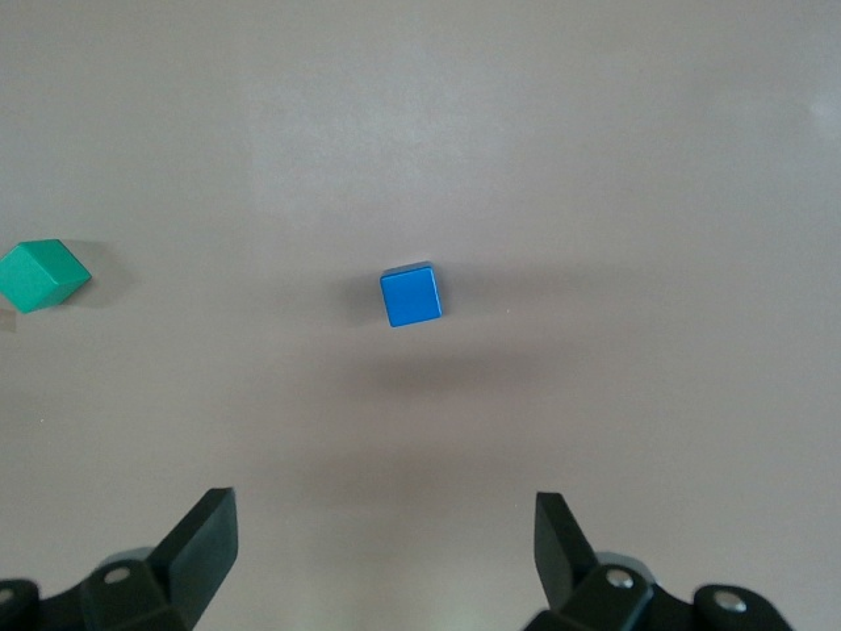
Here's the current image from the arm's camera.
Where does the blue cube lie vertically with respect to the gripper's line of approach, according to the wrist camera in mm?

up: 46

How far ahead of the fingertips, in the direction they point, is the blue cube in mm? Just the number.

317

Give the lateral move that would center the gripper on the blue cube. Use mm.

right: 3

